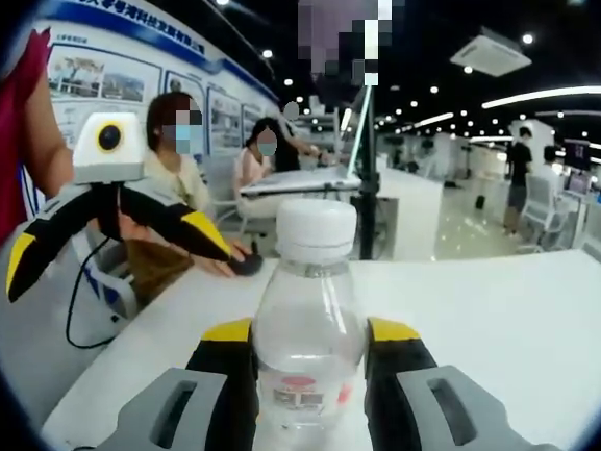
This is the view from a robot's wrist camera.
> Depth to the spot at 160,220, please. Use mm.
154mm
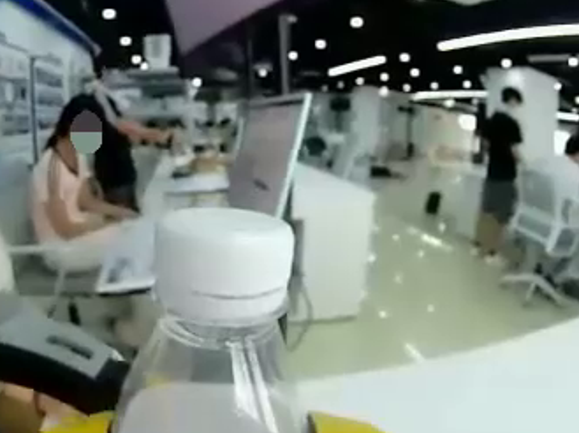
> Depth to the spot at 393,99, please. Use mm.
4986mm
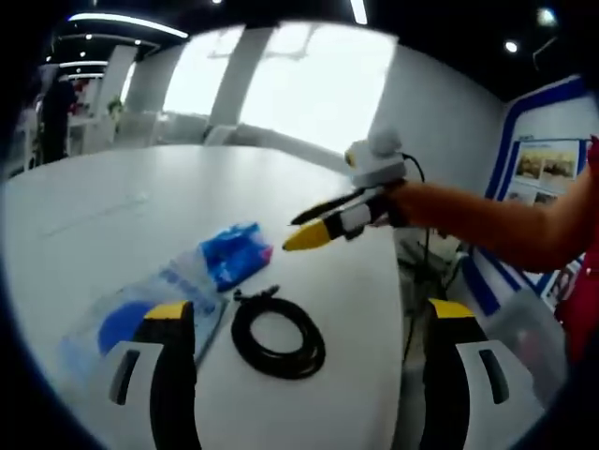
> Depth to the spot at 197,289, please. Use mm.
196mm
